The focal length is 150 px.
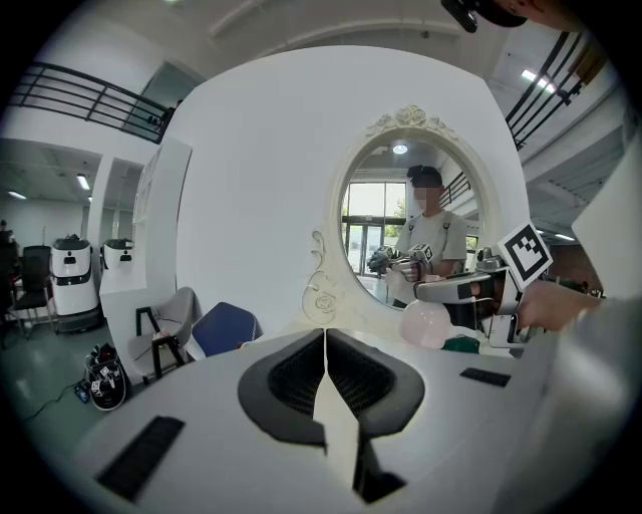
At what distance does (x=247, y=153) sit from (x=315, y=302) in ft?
2.458

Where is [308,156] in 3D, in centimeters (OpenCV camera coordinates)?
(-4.7, -36.3, 48.8)

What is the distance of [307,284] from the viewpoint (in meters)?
0.494

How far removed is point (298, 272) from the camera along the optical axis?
512 mm

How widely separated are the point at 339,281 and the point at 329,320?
13.5 cm

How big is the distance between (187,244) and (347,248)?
1057 mm

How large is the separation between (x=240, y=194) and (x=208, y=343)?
0.749 m

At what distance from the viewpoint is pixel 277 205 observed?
0.540m

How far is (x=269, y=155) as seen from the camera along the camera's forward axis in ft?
1.824

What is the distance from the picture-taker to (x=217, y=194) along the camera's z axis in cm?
69.4

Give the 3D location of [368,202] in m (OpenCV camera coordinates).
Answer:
(0.148, -0.171, 0.451)

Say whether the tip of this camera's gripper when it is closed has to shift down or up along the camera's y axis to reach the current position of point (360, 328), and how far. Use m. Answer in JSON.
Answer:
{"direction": "down", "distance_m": 0.173}

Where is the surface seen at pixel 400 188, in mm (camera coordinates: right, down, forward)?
(246, -212, 417)

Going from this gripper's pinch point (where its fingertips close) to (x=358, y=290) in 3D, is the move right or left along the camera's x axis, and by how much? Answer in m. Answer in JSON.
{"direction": "right", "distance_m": 0.101}

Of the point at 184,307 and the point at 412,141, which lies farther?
the point at 184,307

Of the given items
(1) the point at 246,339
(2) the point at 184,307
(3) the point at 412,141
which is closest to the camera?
(3) the point at 412,141

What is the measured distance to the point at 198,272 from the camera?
78.1cm

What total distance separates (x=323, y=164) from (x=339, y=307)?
0.477 metres

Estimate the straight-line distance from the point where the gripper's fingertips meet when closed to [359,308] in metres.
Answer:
0.357

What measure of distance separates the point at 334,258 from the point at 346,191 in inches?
8.52

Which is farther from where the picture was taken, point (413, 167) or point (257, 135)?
point (257, 135)

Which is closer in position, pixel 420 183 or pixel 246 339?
pixel 420 183

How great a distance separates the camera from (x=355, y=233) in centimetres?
46.6

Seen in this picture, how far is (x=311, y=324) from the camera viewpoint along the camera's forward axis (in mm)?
483

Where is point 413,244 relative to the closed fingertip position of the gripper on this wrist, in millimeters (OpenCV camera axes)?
(266, -89, 300)

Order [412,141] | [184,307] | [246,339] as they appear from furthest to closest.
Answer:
[184,307]
[246,339]
[412,141]

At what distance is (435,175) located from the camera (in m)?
0.373
